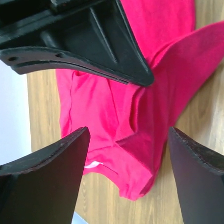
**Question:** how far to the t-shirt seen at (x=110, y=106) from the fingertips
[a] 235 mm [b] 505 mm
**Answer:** a

